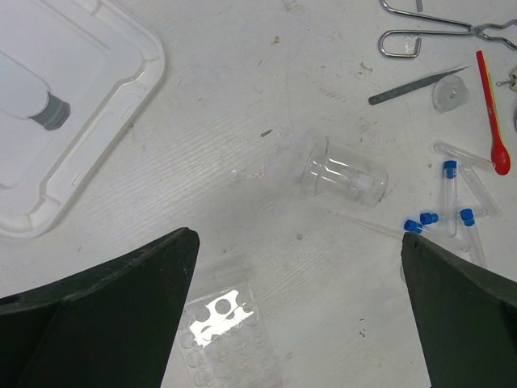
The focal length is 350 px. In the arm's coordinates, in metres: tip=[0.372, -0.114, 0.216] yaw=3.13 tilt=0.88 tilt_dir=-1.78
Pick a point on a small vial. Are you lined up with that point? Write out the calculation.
Small vial: pixel (451, 165)
Where the gripper would land if it went straight down: (257, 209)
Gap right in the image ≈ 0.211 m
Gap up in the image ≈ 0.048 m
Image right, in the arm's axes = (cos(yaw), sin(yaw)) = (cos(3.13), sin(3.13)) = (-1.000, 0.012)
Image up, in the arm's axes = (-sin(yaw), cos(yaw)) = (-0.012, -1.000)
Move = gap right × image right + gap up × image up = 0.211 × (-1.000, 0.012) + 0.048 × (-0.012, -1.000) = (-0.212, -0.045) m
Goal = tip + move = (0.372, -0.114) + (-0.212, -0.045) = (0.160, -0.159) m
Distance to move = √((-0.212)² + (-0.045)²) = 0.217 m
Lined up (within 0.02 m)? 0.217 ≥ 0.02, so no
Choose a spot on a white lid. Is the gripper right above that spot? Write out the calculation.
White lid: pixel (60, 50)
Where the gripper would land if it went straight down: (257, 209)
Gap right in the image ≈ -0.172 m
Gap up in the image ≈ 0.140 m
Image right, in the arm's axes = (cos(yaw), sin(yaw)) = (cos(3.13), sin(3.13)) = (-1.000, 0.012)
Image up, in the arm's axes = (-sin(yaw), cos(yaw)) = (-0.012, -1.000)
Move = gap right × image right + gap up × image up = -0.172 × (-1.000, 0.012) + 0.140 × (-0.012, -1.000) = (0.170, -0.142) m
Goal = tip + move = (0.372, -0.114) + (0.170, -0.142) = (0.542, -0.256) m
Distance to move = √(0.170² + (-0.142)²) = 0.222 m
Lined up (within 0.02 m)? 0.222 ≥ 0.02, so no
